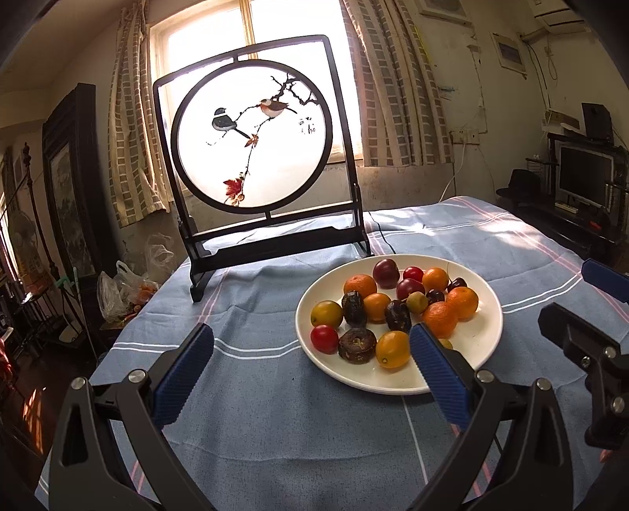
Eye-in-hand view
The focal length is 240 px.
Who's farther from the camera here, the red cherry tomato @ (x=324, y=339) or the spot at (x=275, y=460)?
red cherry tomato @ (x=324, y=339)
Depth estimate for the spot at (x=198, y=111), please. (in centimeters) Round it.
35
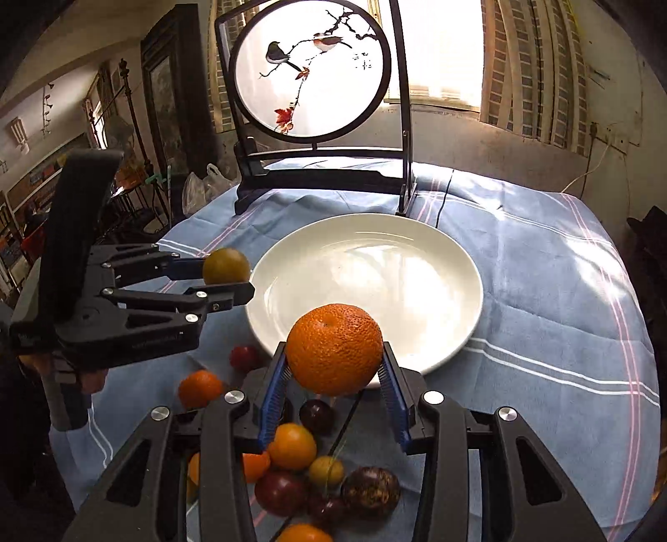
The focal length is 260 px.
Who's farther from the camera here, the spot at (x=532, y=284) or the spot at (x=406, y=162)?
spot at (x=406, y=162)
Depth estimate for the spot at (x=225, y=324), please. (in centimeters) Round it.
28
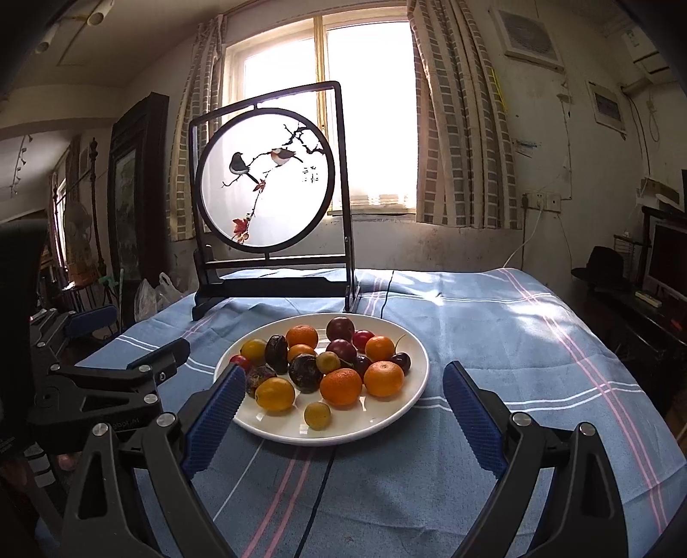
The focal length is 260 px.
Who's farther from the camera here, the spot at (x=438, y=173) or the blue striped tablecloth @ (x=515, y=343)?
spot at (x=438, y=173)
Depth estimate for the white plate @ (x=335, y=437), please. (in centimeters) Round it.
19
